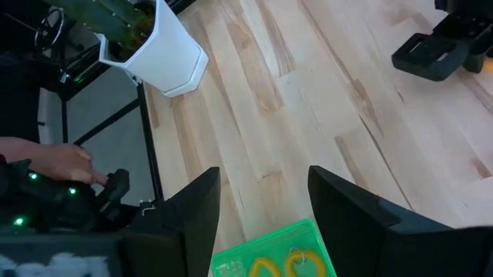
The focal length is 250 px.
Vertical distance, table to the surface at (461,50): 8.6 centimeters.
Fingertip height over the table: 26.0 centimeters.
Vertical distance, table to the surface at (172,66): 7.4 centimeters.
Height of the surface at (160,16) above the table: 13.3 centimeters.
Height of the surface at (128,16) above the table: 15.9 centimeters.
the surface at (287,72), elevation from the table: 0.0 centimeters.
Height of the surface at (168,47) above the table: 10.3 centimeters.
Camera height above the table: 36.3 centimeters.
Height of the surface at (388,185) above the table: 0.0 centimeters.
